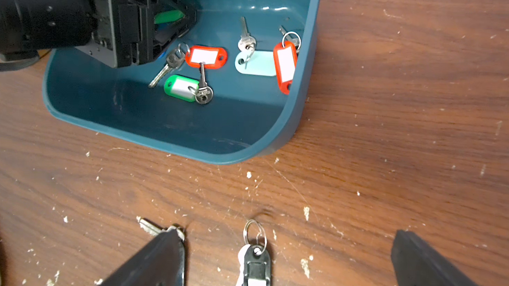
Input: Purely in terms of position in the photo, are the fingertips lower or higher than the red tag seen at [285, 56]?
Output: lower
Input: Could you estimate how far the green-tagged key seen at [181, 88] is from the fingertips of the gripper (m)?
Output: 0.193 m
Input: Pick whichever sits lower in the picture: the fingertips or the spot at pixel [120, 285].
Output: the spot at pixel [120, 285]
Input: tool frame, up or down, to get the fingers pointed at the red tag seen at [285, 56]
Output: up
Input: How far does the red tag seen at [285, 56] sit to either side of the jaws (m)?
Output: 0.009 m to the right
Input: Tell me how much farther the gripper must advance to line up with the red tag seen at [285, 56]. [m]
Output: 0.151 m
